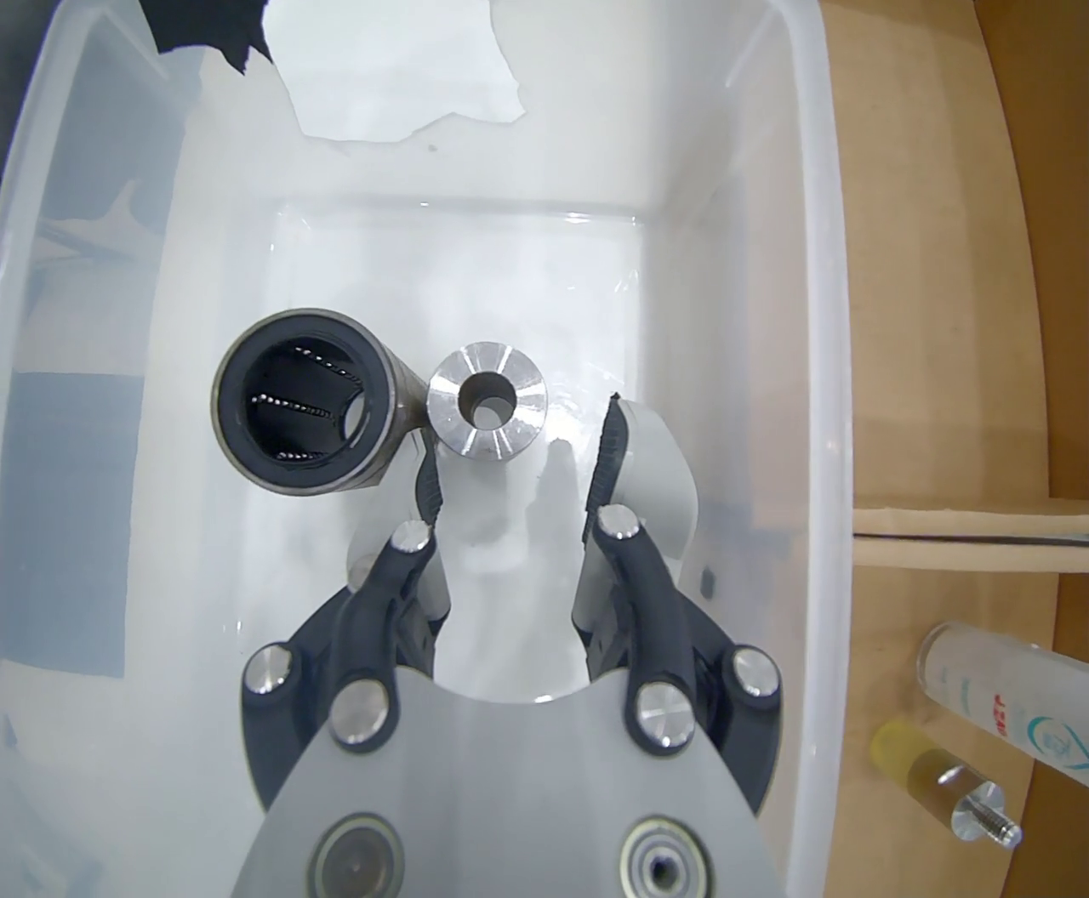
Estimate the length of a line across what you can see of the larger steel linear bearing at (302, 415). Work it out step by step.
True size ~ 5.1 cm
Opposite edges: (246, 477), (374, 337)
Size in the image = sqrt((374 - 246)**2 + (477 - 337)**2) = 190 px
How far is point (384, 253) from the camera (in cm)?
18.4
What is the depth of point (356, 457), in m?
0.11
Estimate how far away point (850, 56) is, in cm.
19.1
